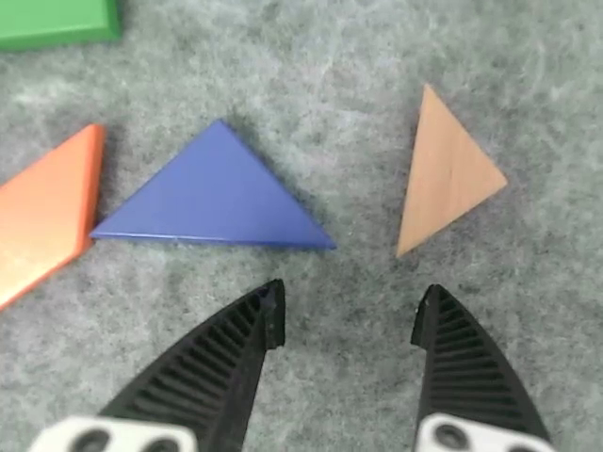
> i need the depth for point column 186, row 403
~8.2 centimeters
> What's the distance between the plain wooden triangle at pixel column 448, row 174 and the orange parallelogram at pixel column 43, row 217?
~10.8 centimeters
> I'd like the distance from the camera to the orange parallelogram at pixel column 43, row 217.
~11.3 centimeters
